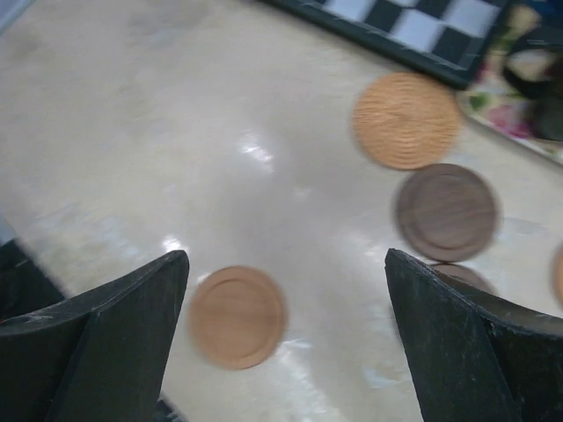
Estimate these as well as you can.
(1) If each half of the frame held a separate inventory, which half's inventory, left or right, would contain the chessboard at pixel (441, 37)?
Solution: Right.
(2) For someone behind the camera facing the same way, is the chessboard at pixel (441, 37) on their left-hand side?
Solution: No.
